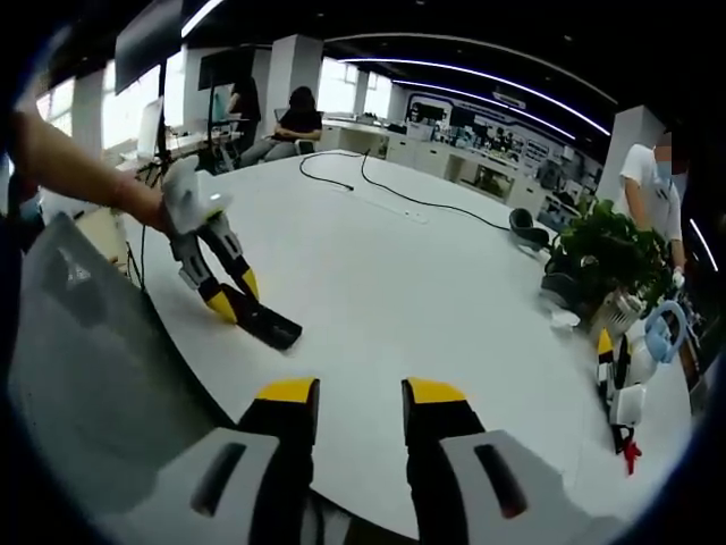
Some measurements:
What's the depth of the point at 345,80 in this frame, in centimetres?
Roughly 453.5 cm from the viewpoint.
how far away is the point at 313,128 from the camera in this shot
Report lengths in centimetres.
Close to 208.6 cm.
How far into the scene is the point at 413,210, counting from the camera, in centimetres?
Around 64.9 cm.
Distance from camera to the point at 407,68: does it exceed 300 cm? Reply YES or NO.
YES
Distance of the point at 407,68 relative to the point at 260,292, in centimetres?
That's roughly 700.0 cm.
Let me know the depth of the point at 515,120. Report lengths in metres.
That's 4.278 m.
